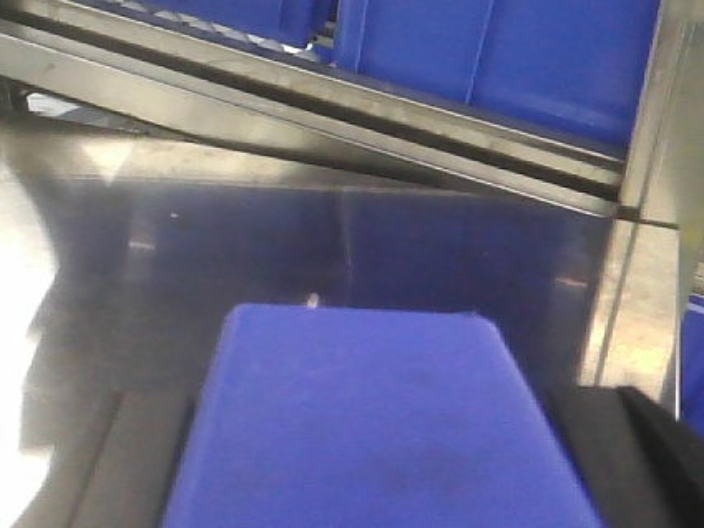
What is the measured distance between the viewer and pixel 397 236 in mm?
584

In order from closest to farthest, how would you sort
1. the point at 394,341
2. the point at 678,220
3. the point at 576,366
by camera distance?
1. the point at 394,341
2. the point at 576,366
3. the point at 678,220

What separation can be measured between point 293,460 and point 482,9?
0.611 meters

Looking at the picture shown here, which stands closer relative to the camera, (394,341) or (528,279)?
(394,341)

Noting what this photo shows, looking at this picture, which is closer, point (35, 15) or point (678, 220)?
point (678, 220)

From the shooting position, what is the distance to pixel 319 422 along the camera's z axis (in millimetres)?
91

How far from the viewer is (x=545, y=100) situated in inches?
26.16

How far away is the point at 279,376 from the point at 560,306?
1.451 feet

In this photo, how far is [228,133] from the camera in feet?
2.296

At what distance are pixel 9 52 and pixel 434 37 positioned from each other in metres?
0.372

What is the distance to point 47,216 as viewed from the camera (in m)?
0.589

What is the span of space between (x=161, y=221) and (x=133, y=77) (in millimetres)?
178

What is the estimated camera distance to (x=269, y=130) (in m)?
0.687

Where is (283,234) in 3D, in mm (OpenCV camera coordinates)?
(-49, -21, 581)

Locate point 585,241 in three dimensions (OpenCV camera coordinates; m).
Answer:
(0.166, -0.016, 0.583)

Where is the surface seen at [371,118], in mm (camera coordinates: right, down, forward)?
(16, -125, 699)

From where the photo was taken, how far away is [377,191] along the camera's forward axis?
0.636 m

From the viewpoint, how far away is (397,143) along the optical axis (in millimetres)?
671

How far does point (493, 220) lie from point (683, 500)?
0.526m

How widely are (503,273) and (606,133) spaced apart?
185 millimetres

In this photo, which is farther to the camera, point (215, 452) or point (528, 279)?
point (528, 279)

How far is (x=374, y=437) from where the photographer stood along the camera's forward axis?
8.9cm

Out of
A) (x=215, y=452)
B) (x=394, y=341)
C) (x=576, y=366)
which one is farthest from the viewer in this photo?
(x=576, y=366)
